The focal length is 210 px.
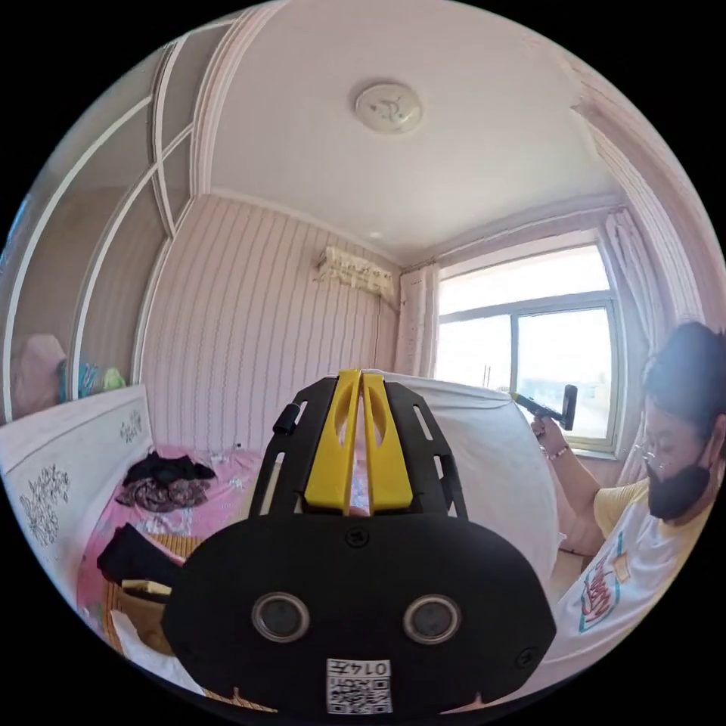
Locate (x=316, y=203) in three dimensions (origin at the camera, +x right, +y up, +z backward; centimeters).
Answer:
(-59.0, 197.0, -201.0)

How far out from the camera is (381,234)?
2568mm

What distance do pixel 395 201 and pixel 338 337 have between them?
5.739 ft

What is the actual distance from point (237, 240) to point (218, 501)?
8.020 ft

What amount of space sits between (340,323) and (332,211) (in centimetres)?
142.3

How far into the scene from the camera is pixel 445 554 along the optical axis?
1.58 inches

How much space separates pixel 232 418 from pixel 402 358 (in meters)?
2.162

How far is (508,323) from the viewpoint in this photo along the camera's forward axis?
7.103ft

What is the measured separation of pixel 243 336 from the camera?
1903mm

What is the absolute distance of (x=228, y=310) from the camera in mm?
1821

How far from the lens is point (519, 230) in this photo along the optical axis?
1.834 metres

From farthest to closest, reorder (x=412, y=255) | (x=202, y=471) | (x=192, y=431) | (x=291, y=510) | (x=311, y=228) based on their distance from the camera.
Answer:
1. (x=412, y=255)
2. (x=311, y=228)
3. (x=192, y=431)
4. (x=202, y=471)
5. (x=291, y=510)

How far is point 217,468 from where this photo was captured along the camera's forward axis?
1.356 m

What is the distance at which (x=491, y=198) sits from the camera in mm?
1635

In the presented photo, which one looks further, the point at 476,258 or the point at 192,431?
the point at 476,258

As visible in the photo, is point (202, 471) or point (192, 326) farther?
point (192, 326)

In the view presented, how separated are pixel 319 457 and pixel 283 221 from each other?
2.929 m

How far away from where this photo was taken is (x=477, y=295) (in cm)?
254.2

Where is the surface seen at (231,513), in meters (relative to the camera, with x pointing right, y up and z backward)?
(-0.782, -0.820, -0.913)

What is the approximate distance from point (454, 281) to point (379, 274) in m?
1.140

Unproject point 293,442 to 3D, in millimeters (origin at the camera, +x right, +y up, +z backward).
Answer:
(-28, -27, -76)

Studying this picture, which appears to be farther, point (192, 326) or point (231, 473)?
point (192, 326)

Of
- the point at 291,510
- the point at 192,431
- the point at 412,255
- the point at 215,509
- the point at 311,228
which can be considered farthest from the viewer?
the point at 412,255
